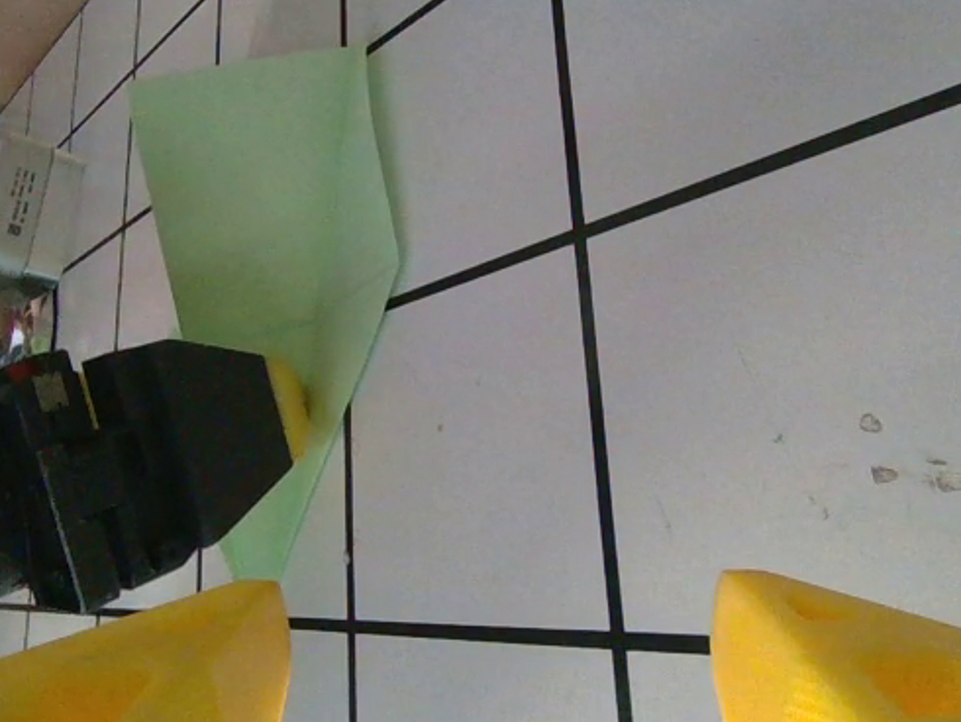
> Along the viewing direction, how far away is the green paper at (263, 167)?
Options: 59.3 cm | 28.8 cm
28.8 cm
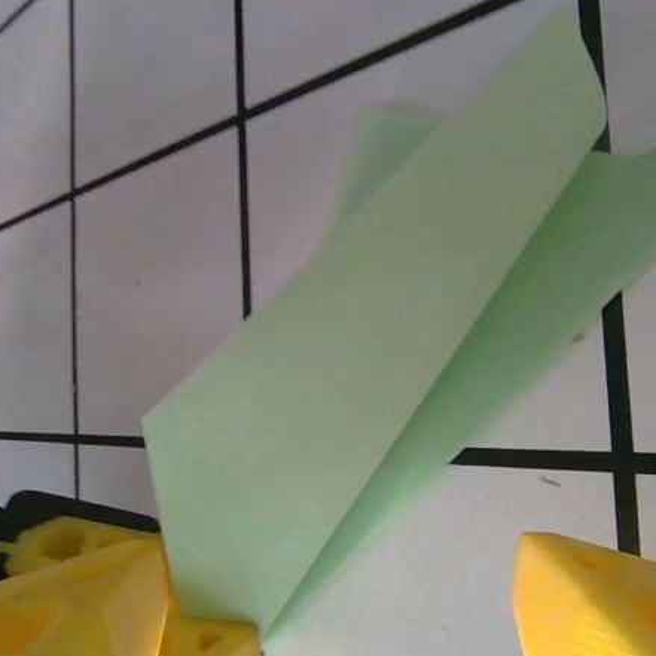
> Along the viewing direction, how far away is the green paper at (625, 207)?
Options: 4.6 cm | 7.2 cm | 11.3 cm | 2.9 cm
11.3 cm
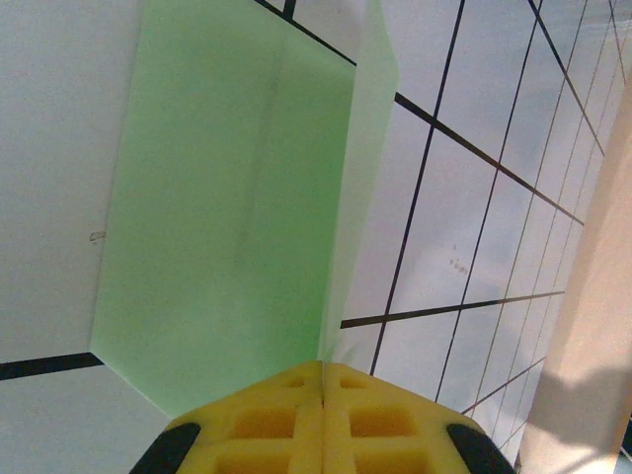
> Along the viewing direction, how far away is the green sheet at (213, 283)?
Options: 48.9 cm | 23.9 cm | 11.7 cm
11.7 cm
